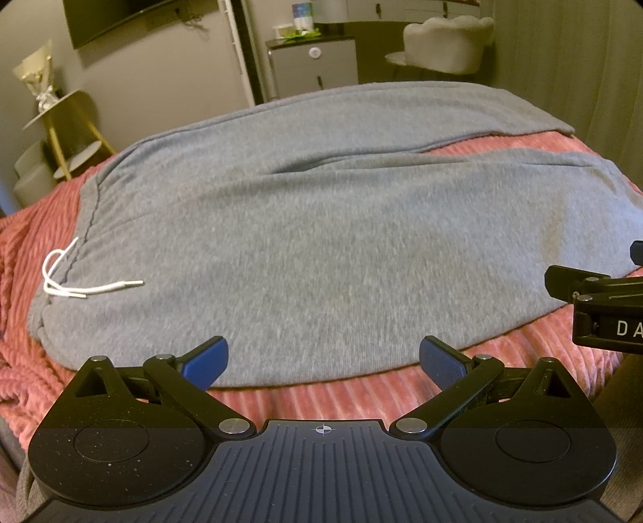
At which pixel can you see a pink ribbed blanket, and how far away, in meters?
(321, 402), 0.178 meters

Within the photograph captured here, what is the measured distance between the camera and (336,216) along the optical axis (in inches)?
11.18

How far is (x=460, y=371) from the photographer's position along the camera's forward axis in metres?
0.094

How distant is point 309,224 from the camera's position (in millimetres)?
279

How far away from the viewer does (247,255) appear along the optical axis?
263 millimetres

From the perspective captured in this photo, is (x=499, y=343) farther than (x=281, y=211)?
No

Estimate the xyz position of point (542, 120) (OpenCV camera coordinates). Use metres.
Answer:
(0.463, -0.313, 0.451)

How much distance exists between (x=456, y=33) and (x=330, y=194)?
1214 millimetres

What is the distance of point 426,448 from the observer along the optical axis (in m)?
0.053

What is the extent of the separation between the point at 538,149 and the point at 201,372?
1.745 ft

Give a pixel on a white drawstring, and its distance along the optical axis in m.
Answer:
(100, 289), 0.242 m

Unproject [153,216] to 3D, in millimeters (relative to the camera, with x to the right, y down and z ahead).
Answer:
(-200, -61, 311)

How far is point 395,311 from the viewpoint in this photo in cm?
21.4

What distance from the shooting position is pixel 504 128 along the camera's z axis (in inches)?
16.17

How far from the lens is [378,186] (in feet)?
1.012

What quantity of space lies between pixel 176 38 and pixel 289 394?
186.5cm

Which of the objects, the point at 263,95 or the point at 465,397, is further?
the point at 263,95

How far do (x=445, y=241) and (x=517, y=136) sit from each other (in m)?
0.336

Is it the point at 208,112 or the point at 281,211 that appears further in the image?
the point at 208,112
